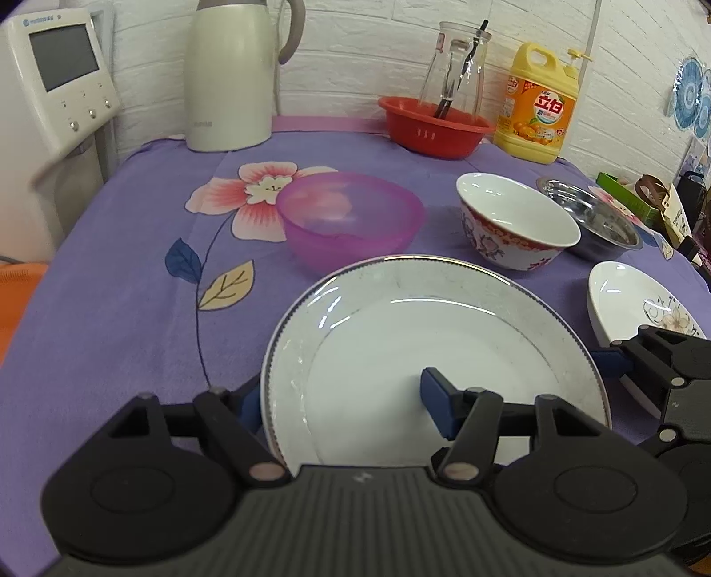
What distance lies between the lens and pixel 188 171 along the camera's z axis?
1.055 feet

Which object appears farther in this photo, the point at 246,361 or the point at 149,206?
the point at 149,206

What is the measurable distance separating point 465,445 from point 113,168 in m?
0.652

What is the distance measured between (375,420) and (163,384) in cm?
11.0

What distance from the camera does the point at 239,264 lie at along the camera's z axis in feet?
0.714

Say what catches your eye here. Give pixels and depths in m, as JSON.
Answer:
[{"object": "patterned china bowl", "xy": [520, 222], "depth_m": 0.281}, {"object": "purple tabletop", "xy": [111, 275], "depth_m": 0.190}, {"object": "pink bowl", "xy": [351, 217], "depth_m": 0.260}, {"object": "flowered plate", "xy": [631, 297], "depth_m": 0.241}, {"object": "steel bowl", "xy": [595, 217], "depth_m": 0.324}, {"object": "big white plate", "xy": [422, 337], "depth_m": 0.179}]

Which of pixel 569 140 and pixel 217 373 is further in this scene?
pixel 569 140

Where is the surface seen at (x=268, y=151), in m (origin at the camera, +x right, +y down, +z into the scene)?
(-0.125, -0.183, 0.380)

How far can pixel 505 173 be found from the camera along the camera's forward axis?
0.447m

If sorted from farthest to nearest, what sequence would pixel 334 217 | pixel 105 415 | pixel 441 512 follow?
pixel 334 217, pixel 105 415, pixel 441 512

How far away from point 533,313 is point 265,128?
0.412 meters

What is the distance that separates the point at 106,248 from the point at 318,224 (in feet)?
0.604

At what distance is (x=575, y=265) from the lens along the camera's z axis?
0.939ft

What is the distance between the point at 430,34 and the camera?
441 millimetres

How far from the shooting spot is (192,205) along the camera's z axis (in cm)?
26.8

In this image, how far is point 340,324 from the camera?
0.172 m

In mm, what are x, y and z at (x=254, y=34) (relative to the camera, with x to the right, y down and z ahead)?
(-139, -321, 297)

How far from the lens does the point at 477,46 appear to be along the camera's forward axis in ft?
1.126
